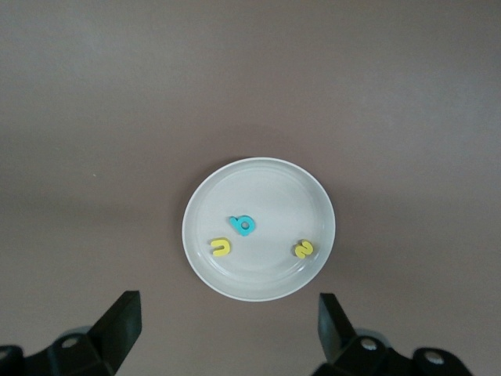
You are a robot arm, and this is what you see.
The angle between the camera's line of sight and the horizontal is 77 degrees.
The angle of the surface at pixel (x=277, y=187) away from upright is 82 degrees.
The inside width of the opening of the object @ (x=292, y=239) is 18.9 cm.
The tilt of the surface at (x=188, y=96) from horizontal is 0 degrees.
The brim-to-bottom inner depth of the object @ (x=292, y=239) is 2.0 cm.
